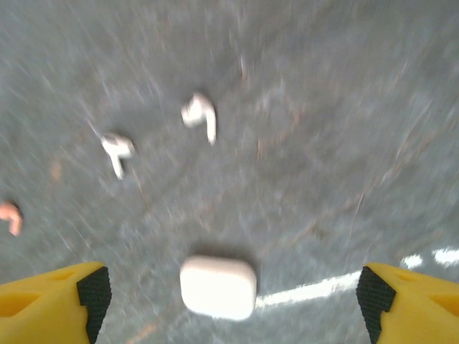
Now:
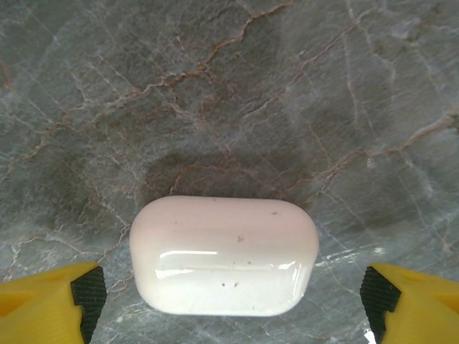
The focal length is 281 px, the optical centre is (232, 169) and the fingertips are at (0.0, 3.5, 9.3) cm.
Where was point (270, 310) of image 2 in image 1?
[237, 318]
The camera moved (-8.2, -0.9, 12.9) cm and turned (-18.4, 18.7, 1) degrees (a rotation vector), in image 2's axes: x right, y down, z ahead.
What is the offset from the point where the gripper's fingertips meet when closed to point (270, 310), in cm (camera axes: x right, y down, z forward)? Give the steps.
In image 1: (237, 318)
Lens distortion: small
Corrected for the turn = (237, 318) rotated by (18.4, -18.7, -1) degrees = (148, 220)
Shift in x = 148 - 270 = -122 px
Pixels from centre = 148 - 232 = -84 px
Depth = (focal length × move right - pixels from centre × move ahead) / shift = (281 × (-8.2) - (-84) × 12.9) / (-122) = (-2304.2 - (-1083.6)) / (-122) = -1220.6 / (-122) = 10.0 cm
Right of the camera = (x - centre x) × depth / focal length = (270 - 232) × 10.0 / 281 = 1.4 cm
Down from the camera = (y - centre y) × depth / focal length = (310 - 169) × 10.0 / 281 = 5.0 cm
Offset = (right, down, depth) - fingertips = (1.4, 5.0, 10.0) - (0.0, 3.5, 9.3) = (1.4, 1.5, 0.7) cm
Would closing now pinch that exact spot? maybe
